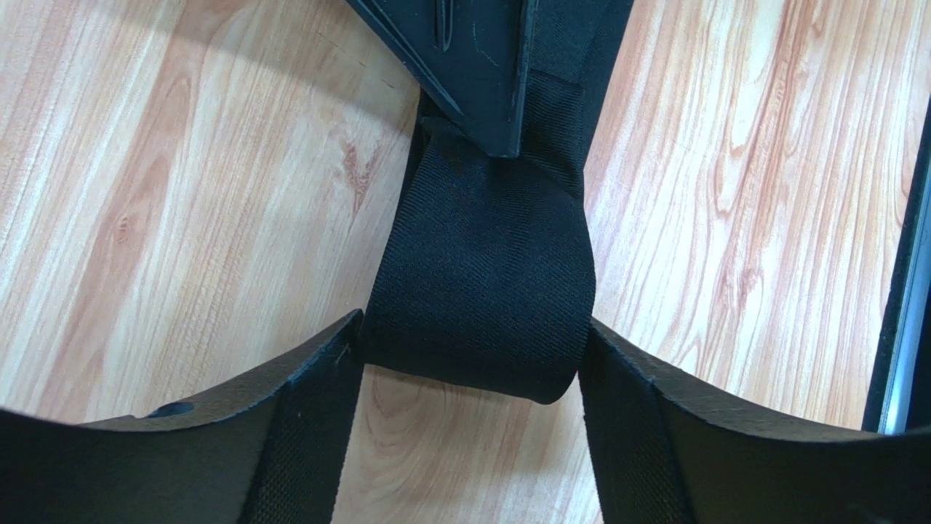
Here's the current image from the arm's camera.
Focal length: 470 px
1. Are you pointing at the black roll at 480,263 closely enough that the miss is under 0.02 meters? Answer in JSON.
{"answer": false}
